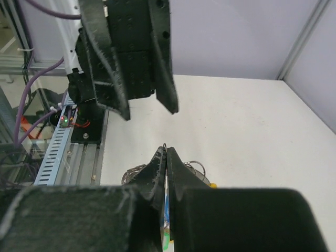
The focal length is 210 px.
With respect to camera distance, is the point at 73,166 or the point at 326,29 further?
the point at 326,29

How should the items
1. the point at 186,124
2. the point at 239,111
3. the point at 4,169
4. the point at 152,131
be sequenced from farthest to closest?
the point at 4,169, the point at 239,111, the point at 186,124, the point at 152,131

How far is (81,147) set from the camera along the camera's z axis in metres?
0.483

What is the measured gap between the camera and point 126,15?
0.644 ft

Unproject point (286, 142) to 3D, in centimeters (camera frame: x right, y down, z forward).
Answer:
(34.0, 4.5, 58.3)

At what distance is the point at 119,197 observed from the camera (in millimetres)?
33

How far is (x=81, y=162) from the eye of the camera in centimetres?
45.4

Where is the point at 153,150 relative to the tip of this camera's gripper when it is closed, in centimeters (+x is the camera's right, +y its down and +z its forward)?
(-3.5, 3.9, 35.3)

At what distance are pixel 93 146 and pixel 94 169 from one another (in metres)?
0.067

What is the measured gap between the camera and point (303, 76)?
793mm

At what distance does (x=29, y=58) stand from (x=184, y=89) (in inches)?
21.56

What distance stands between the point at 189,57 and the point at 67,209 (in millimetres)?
833

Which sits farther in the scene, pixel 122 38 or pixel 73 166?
pixel 73 166

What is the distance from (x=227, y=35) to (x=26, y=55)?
0.719 metres

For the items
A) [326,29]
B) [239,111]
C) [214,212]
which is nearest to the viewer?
[214,212]

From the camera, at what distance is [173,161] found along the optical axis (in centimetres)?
11.4

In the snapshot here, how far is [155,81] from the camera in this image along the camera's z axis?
0.210 meters

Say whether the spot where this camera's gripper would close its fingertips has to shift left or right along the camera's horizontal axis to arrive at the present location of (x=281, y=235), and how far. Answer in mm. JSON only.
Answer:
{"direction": "right", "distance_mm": 18}

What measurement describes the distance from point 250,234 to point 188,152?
19.08 inches

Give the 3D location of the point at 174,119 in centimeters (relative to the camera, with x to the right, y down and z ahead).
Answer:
(1.5, -2.2, 59.4)

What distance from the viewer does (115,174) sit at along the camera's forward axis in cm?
44.1

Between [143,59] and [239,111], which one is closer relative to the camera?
[143,59]

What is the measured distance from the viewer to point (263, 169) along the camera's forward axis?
0.502m

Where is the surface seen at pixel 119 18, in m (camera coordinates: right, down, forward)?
(-0.048, -0.105, 0.196)

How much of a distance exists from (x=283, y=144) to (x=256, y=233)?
633mm

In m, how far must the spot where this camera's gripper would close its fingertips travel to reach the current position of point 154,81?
0.101

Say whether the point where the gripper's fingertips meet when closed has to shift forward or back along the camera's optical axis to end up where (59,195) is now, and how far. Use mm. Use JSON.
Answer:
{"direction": "back", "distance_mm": 116}
